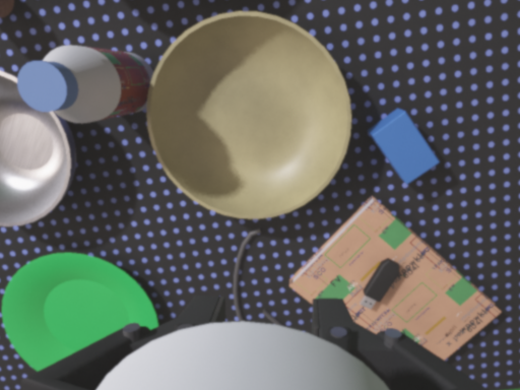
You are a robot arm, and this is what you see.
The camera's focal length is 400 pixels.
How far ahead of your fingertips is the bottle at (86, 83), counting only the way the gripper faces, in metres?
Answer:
Around 0.146 m forward.
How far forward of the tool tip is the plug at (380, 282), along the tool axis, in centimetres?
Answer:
The plug at (380, 282) is 22.2 cm ahead.
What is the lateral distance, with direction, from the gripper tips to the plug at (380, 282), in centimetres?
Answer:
I'd say 8.5 cm to the right.
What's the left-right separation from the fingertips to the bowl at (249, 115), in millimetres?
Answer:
I'd say 36 mm to the left.
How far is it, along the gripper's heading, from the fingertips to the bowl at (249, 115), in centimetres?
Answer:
Looks like 24.1 cm.
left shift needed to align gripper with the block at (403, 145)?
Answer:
no
